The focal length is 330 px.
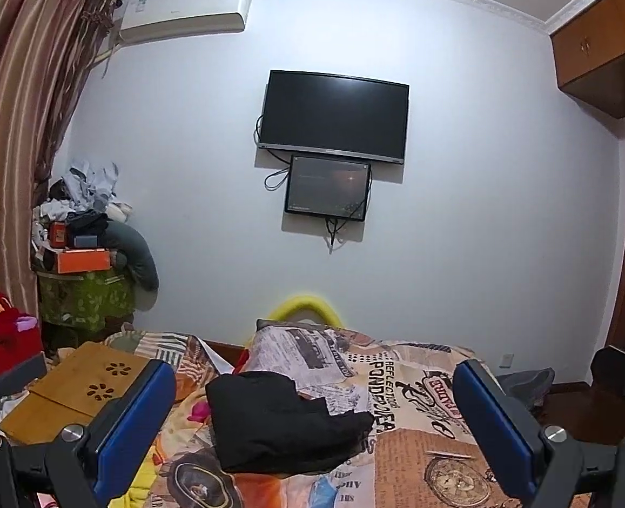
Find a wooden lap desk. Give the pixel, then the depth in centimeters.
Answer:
(81,390), 63.4 centimeters

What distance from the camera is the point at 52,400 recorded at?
0.548 metres

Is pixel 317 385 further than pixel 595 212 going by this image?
No

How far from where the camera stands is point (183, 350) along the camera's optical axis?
1.101 metres

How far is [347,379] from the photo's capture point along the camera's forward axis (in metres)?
0.843

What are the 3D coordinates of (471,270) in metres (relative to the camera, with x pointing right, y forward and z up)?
(0.882, 1.687, -0.084)

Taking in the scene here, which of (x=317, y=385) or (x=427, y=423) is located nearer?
(x=427, y=423)

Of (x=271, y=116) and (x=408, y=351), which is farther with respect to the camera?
(x=271, y=116)

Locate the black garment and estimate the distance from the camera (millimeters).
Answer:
(284,420), 518 millimeters

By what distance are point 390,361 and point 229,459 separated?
57.6 centimetres

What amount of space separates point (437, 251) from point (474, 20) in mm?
1521

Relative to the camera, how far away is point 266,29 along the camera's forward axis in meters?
1.593

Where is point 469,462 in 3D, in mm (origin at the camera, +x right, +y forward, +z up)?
(289, 470, -380)

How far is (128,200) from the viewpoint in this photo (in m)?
1.714

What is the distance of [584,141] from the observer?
61.79 inches

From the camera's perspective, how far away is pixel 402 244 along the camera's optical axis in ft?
5.536

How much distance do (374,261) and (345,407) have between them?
3.487 feet

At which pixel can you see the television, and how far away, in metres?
(334, 115), 1.569 metres

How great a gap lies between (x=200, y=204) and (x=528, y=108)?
2.018 meters

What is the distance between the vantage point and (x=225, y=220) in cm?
171.1
